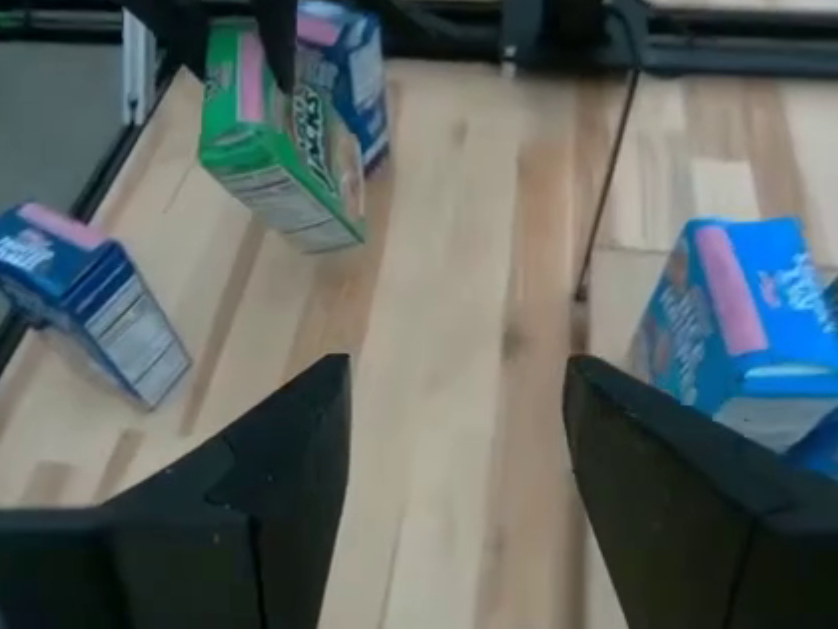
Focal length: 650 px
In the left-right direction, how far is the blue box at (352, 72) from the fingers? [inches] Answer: 1.6 to the left
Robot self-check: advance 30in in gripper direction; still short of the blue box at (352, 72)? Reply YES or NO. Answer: NO
